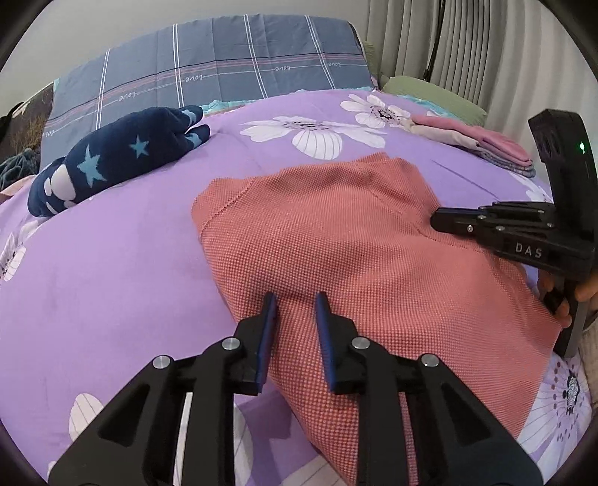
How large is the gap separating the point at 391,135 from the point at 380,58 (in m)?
1.29

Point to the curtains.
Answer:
(467,49)

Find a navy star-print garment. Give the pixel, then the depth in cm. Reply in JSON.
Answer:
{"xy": [116, 157], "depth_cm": 20.5}

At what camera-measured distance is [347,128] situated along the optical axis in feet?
1.01

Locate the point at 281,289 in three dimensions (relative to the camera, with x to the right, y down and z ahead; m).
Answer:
(-0.008, 0.025, 0.122)

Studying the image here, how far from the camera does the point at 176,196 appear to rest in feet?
0.62

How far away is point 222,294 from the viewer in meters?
0.13

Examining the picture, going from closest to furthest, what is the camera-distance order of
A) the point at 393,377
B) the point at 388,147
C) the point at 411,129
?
the point at 393,377
the point at 388,147
the point at 411,129

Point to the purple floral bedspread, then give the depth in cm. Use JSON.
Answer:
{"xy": [112, 269], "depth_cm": 13.3}

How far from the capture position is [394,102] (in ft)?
1.97

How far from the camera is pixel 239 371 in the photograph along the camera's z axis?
0.07m

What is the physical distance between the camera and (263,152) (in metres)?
0.24

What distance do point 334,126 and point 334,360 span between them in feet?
1.11

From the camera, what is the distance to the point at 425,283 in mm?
123

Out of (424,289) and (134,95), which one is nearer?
(424,289)

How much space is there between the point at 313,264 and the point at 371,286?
0.116 feet

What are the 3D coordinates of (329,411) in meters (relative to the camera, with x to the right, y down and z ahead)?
(0.014, 0.071, 0.078)

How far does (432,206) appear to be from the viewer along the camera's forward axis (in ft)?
0.57

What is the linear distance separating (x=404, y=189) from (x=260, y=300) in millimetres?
143

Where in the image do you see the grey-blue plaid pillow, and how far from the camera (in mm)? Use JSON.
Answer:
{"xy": [224, 67], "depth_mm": 649}

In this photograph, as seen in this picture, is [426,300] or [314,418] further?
[426,300]

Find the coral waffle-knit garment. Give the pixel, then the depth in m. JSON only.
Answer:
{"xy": [348, 262], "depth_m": 0.132}
